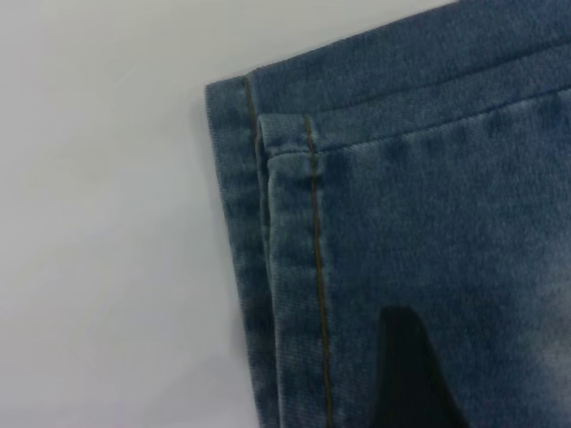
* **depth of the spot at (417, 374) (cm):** 10
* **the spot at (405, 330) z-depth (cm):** 11
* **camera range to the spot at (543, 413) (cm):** 13
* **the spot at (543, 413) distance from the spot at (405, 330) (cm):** 5
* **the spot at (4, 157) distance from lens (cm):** 19
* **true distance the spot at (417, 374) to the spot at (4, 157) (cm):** 16
